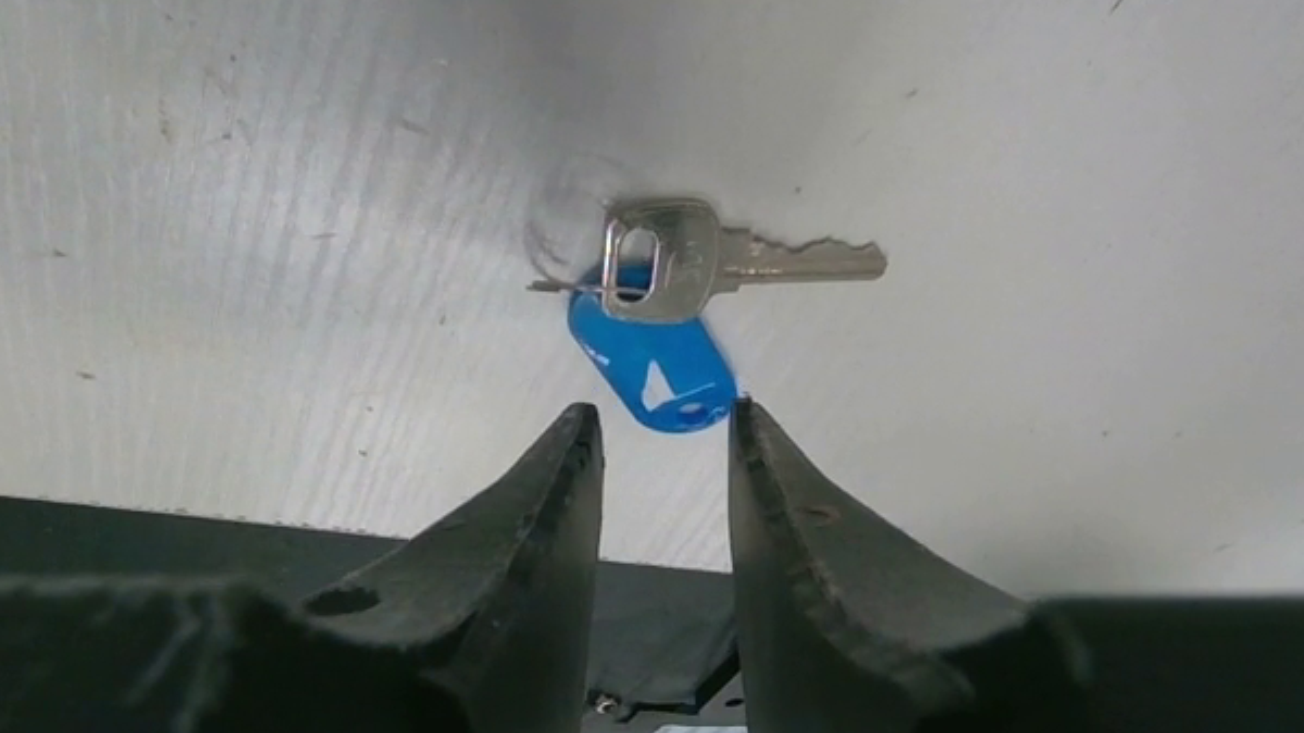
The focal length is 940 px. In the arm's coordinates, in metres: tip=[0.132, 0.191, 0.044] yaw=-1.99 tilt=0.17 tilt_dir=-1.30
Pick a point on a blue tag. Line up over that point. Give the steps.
Blue tag: at (666, 370)
Going straight down, the gripper lands at: (644, 305)
Offset right in the picture: about 0.002 m
Offset up in the picture: about -0.015 m
Picture right, in the arm's axes = (cos(yaw), sin(yaw)) = (cos(-1.99), sin(-1.99)) = (-0.407, -0.913)
Picture up, in the arm's axes = (-sin(yaw), cos(yaw)) = (0.913, -0.407)
Move = offset right * picture right + offset up * picture up = 0.002 * (-0.407, -0.913) + (-0.015) * (0.913, -0.407) = (-0.015, 0.004) m
New position = tip + move = (0.132, 0.191) + (-0.015, 0.004) = (0.117, 0.195) m
Distance to move = sqrt((-0.015)^2 + 0.004^2) = 0.016 m
Lined up already (within 0.02 m)? 0.016 < 0.02, so yes
